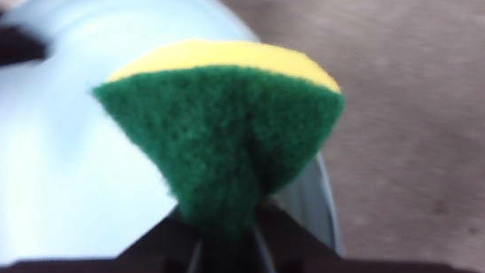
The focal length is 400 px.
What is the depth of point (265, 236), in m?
0.089
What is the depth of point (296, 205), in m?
0.170
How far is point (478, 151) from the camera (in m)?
0.293
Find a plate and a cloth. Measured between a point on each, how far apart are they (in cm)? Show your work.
Plate: at (60, 160), depth: about 21.9 cm
Cloth: at (224, 133), depth: about 8.9 cm
Offset in the image plane: about 9.3 cm
Depth offset = 21.9 - 8.9 = 13.0 cm
Distance = sqrt(offset in the image plane^2 + depth offset^2) = sqrt(9.3^2 + 13.0^2) = 16.0 cm
